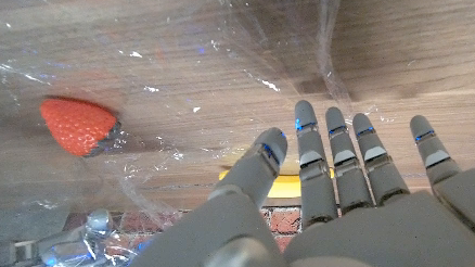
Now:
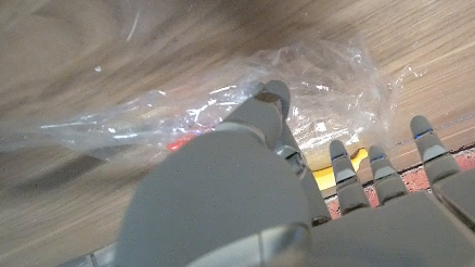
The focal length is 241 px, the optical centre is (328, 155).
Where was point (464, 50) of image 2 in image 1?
[466, 95]
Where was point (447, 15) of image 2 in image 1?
[458, 39]
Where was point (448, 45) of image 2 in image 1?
[449, 81]
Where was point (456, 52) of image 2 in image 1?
[456, 94]
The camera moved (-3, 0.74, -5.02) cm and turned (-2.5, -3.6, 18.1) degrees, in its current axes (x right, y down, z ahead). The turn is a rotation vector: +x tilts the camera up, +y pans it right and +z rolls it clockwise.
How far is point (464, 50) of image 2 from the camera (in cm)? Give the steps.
Same point in image 1: (466, 95)
Lens distortion: small, but non-square pixels can throw off triangulation
Depth ~ 24.0 cm
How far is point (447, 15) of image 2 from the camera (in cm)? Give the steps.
Same point in image 1: (458, 39)
Lens distortion: small, but non-square pixels can throw off triangulation
Depth ~ 18.7 cm
